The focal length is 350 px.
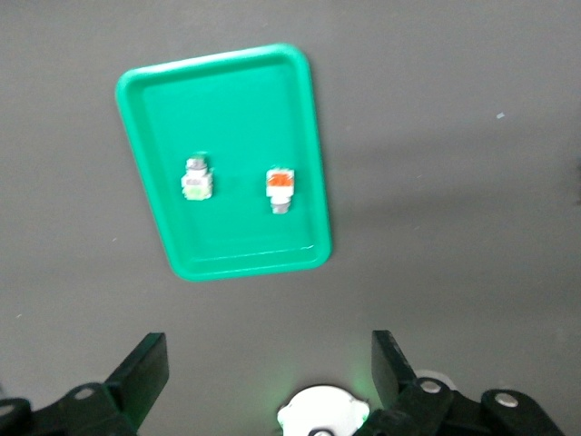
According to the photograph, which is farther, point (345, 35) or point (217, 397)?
point (217, 397)

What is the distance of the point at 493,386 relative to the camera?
70.1 cm

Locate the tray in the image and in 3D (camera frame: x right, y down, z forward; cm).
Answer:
[237,263], at (-9.5, 7.1, 59.7)

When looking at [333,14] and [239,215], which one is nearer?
[333,14]

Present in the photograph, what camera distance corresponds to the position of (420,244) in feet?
1.91

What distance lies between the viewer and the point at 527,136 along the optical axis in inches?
19.90

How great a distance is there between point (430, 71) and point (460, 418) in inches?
18.91

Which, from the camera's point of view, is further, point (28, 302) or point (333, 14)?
point (28, 302)

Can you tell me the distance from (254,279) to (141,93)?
34.4 centimetres

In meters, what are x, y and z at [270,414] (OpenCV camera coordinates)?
(-0.050, 0.417, 0.756)

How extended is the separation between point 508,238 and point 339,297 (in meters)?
0.30

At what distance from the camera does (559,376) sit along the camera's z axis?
2.244 feet

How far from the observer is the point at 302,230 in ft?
1.90

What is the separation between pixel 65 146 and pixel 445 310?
27.16 inches

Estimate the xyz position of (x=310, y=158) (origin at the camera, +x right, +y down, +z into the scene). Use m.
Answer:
(0.024, -0.091, 0.506)

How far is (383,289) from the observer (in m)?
0.62

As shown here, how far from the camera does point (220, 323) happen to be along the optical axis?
0.66m

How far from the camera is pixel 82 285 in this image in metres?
0.64
